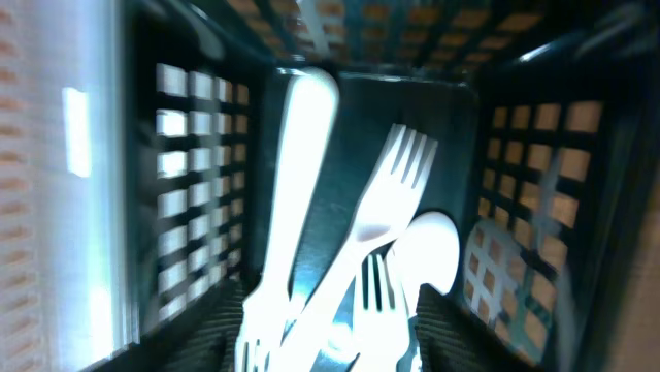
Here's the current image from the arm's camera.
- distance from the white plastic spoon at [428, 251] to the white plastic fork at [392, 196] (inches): 1
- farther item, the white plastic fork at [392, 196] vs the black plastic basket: white plastic fork
